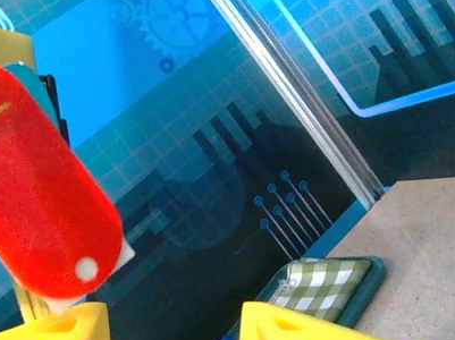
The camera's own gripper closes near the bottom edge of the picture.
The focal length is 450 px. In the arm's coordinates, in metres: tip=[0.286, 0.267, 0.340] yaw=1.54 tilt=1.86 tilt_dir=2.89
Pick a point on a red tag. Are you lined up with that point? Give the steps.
Red tag: pixel (18, 181)
Where the gripper would land if it went straight down: (173, 325)
Gap right in the image ≈ 0.000 m
Gap up in the image ≈ -0.018 m, ignoring height (the point only appears above the landing spot because of the viewpoint)
Image right, in the arm's axes = (cos(yaw), sin(yaw)) = (cos(1.54), sin(1.54)) = (0.031, 1.000)
Image up, in the arm's axes = (-sin(yaw), cos(yaw)) = (-1.000, 0.031)
Move = gap right × image right + gap up × image up = 0.000 × (0.031, 1.000) + (-0.018) × (-1.000, 0.031) = (0.018, -0.001) m
New position = tip + move = (0.286, 0.267) + (0.018, -0.001) = (0.304, 0.266) m
Distance to move = √(0.018² + (-0.001)²) = 0.018 m
Lined up (within 0.02 m)? 0.018 < 0.02, so yes
